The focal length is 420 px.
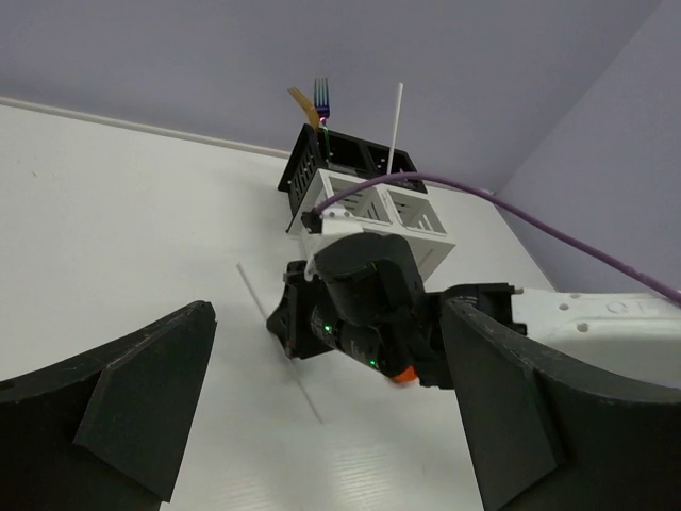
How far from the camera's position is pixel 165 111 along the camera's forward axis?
0.685 meters

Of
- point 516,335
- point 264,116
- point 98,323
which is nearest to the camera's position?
point 516,335

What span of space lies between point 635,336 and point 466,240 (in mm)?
583

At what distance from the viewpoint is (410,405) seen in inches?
20.41

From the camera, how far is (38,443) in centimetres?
6.5

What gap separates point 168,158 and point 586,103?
2.831ft

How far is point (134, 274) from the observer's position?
1.569 ft

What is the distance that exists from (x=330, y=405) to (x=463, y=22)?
26.11 inches

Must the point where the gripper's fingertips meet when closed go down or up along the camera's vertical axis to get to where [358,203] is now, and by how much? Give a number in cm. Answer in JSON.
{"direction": "up", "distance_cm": 9.9}

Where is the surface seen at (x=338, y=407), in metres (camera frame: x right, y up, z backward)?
(-0.005, -0.167, -0.476)

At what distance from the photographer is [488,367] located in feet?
0.348

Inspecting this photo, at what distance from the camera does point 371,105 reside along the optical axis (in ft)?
2.600

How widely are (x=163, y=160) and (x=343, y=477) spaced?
0.509 m

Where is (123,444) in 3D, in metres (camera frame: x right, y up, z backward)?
(-0.048, -0.040, -0.089)

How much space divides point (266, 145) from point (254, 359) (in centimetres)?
46.1

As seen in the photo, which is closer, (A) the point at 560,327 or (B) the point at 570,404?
(B) the point at 570,404

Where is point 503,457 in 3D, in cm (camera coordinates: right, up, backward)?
(3.7, -4.6, -9.7)

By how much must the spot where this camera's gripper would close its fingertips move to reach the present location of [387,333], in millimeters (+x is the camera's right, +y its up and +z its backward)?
(41, -41, -178)

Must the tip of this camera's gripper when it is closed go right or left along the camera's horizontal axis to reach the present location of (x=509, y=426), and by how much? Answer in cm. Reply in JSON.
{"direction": "right", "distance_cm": 4.3}

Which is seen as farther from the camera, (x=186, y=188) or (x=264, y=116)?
(x=264, y=116)

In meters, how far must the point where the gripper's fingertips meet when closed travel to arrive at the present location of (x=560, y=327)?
0.221

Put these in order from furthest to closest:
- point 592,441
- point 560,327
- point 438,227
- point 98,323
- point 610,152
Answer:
1. point 610,152
2. point 438,227
3. point 98,323
4. point 560,327
5. point 592,441

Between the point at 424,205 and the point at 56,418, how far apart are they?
593mm

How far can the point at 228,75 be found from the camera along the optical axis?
671mm

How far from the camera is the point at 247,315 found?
507 millimetres

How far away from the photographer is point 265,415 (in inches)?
17.05
